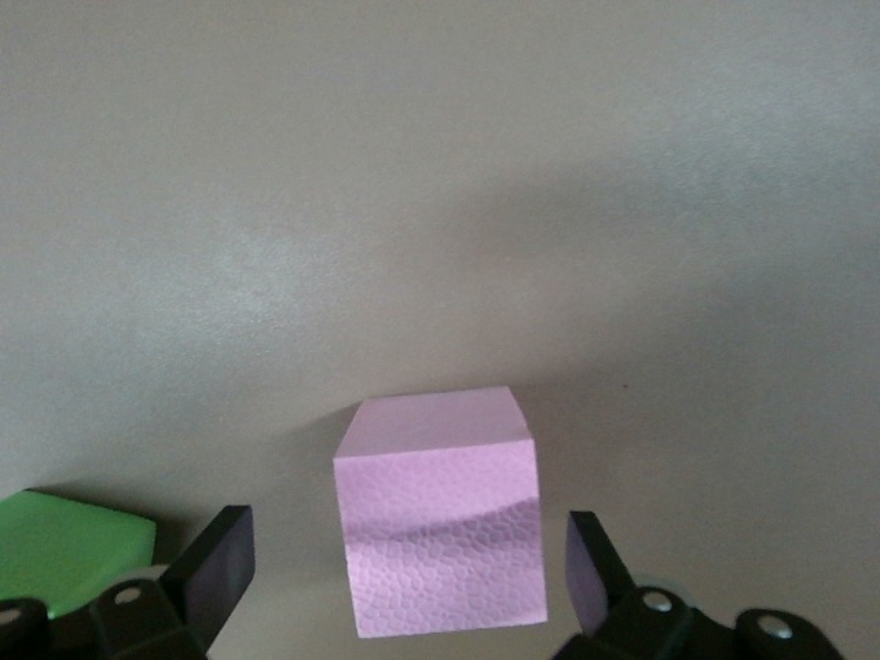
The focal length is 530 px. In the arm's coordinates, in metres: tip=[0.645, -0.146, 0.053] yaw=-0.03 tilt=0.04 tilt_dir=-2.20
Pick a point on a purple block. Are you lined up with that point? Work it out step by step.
Purple block: at (435, 470)
Going straight down, the gripper lands at: (410, 537)
Gap right in the image: about 0.008 m
Gap up in the image: about 0.024 m
Image right, in the arm's axes = (cos(yaw), sin(yaw)) = (cos(-0.03), sin(-0.03)) = (1.000, -0.030)
Image up, in the arm's axes = (-sin(yaw), cos(yaw)) = (0.030, 1.000)
Move = gap right * image right + gap up * image up = 0.008 * (1.000, -0.030) + 0.024 * (0.030, 1.000) = (0.009, 0.024) m
New position = tip + move = (0.645, -0.146) + (0.009, 0.024) = (0.654, -0.122) m
Length of the move = sqrt(0.009^2 + 0.024^2) = 0.026 m
Lined up (within 0.02 m)? 0.026 >= 0.02, so no
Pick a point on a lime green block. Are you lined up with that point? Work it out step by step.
Lime green block: at (65, 549)
Going straight down, the gripper lands at: (410, 537)
Gap right in the image: about -0.130 m
Gap up in the image: about -0.019 m
Image right, in the arm's axes = (cos(yaw), sin(yaw)) = (cos(-0.03), sin(-0.03)) = (1.000, -0.030)
Image up, in the arm's axes = (-sin(yaw), cos(yaw)) = (0.030, 1.000)
Move = gap right * image right + gap up * image up = -0.130 * (1.000, -0.030) + (-0.019) * (0.030, 1.000) = (-0.131, -0.015) m
New position = tip + move = (0.645, -0.146) + (-0.131, -0.015) = (0.514, -0.161) m
Length of the move = sqrt((-0.131)^2 + (-0.015)^2) = 0.132 m
Lined up (within 0.02 m)? 0.132 >= 0.02, so no
